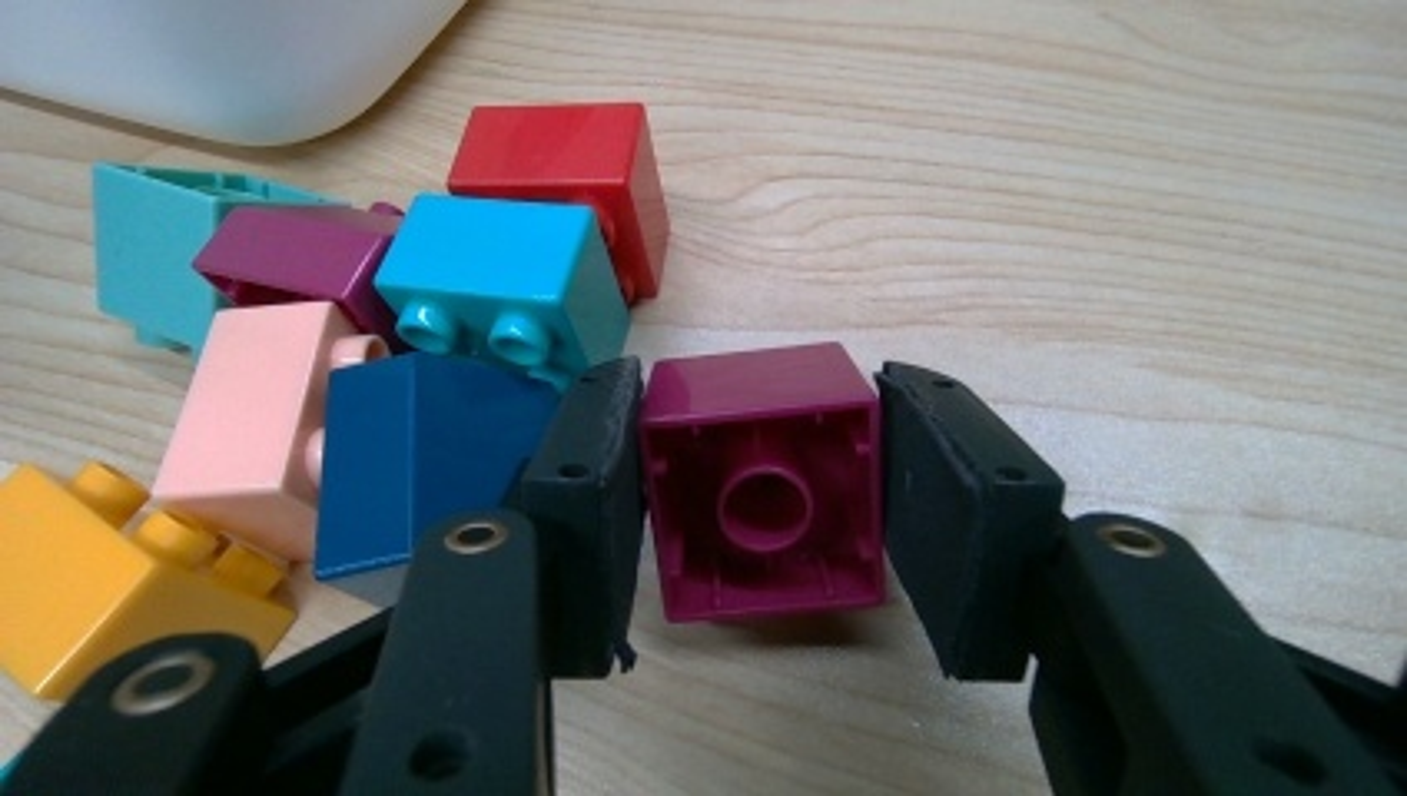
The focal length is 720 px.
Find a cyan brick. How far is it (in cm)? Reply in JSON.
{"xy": [499, 283], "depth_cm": 10.8}
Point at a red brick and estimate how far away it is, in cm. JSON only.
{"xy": [565, 164], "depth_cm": 11.9}
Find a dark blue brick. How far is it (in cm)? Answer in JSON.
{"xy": [416, 462], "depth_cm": 9.5}
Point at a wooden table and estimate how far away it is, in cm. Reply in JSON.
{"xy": [1159, 213], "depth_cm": 14.0}
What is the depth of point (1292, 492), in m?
0.112
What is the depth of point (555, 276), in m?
0.107
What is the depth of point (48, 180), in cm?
18.2
